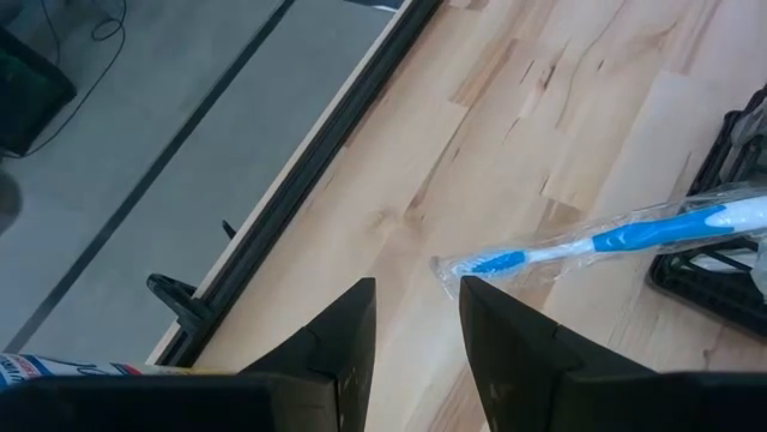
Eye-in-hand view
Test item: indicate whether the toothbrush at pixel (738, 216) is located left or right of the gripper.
Right
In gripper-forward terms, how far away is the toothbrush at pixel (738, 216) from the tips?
About 0.063 metres
